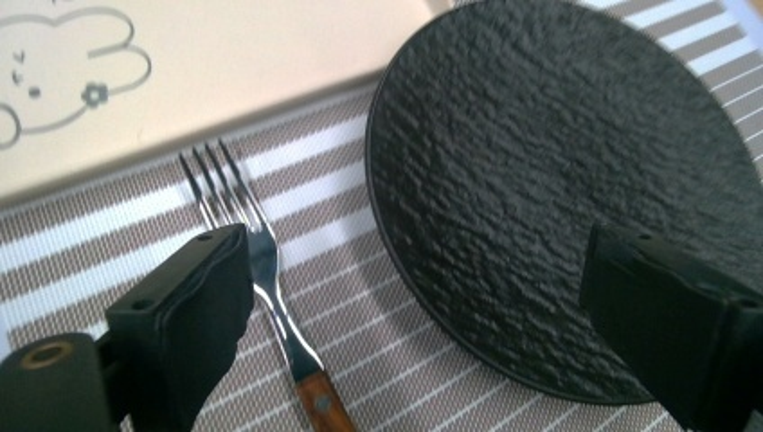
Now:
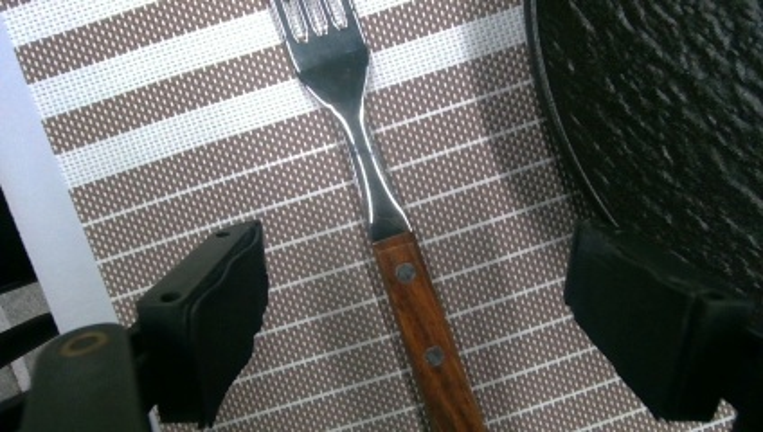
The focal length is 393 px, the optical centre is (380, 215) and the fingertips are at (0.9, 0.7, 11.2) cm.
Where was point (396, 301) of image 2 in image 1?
[319, 429]
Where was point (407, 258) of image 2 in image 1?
[322, 390]
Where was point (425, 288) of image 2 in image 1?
[340, 413]
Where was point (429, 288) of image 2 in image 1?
[343, 413]
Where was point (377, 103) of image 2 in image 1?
[287, 279]
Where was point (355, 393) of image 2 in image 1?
out of view
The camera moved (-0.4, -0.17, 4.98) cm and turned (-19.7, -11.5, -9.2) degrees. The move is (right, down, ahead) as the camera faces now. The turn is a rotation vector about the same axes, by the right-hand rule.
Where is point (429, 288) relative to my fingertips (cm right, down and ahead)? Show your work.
Same point in image 1: (343, 413)
Lens distortion: small
Without the rotation = (343, 413) rotated by (19.7, 11.5, 9.2) degrees = (404, 262)
Parallax in y = 262 - 288 = -26 px
Pixels from centre = 262 - 215 = 47 px
Depth = (focal length * move down - pixels from centre * move ahead) / parallax = (393 * (-0.17) - 47 * 4.98) / (-26) = (-66.81 - 234.06) / (-26) = -300.87 / (-26) = 11.6 cm
Right of the camera = (x - centre x) * depth / focal length = (429 - 380) * 11.6 / 393 = 1.4 cm
Down from the camera = (y - centre y) * depth / focal length = (288 - 215) * 11.6 / 393 = 2.2 cm
From the fingertips = (right, down, depth) - fingertips = (1.4, 2.2, 11.6) - (0.9, 0.7, 11.2) = (0.5, 1.5, 0.4) cm
Would the fingertips close on that exact spot? maybe
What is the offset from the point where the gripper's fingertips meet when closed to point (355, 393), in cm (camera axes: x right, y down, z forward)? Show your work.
Same point in image 1: out of view, so can't triangulate
Depth by eye ≈ 13.2 cm
Right of the camera = (x - centre x) * depth / focal length = (355 - 380) * 13.2 / 393 = -0.8 cm
Down from the camera = (y - centre y) * depth / focal length = (393 - 215) * 13.2 / 393 = 6.0 cm
From the fingertips = (right, down, depth) - fingertips = (-0.8, 6.0, 13.2) - (0.9, 0.7, 11.2) = (-1.7, 5.3, 2.0) cm
Would the fingertips close on that exact spot? no
